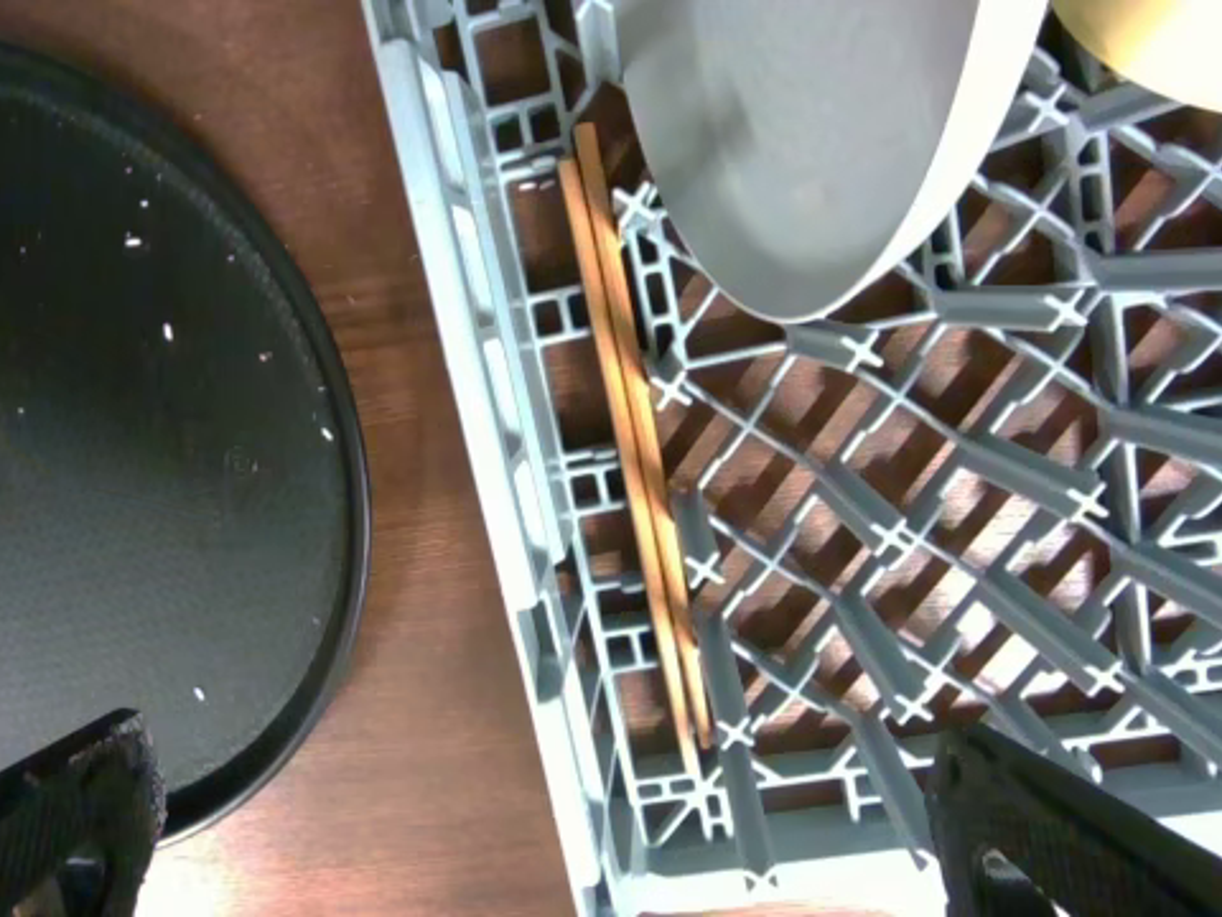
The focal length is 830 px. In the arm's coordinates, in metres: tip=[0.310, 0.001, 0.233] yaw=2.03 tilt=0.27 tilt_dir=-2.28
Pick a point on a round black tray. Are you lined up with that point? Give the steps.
Round black tray: pixel (49, 485)
Going straight down, the gripper lands at: (599, 440)
Gap right in the picture ≈ -0.243 m
Gap up in the picture ≈ -0.028 m
Picture right, in the arm's axes = (cos(yaw), sin(yaw)) = (cos(2.03), sin(2.03)) = (-0.443, 0.896)
Picture up, in the arm's axes = (-sin(yaw), cos(yaw)) = (-0.896, -0.443)
Move = gap right * picture right + gap up * picture up = -0.243 * (-0.443, 0.896) + (-0.028) * (-0.896, -0.443) = (0.133, -0.205) m
New position = tip + move = (0.310, 0.001) + (0.133, -0.205) = (0.443, -0.204) m
Distance to move = sqrt(0.133^2 + (-0.205)^2) = 0.244 m
Lined up (within 0.02 m)? 0.244 >= 0.02, so no
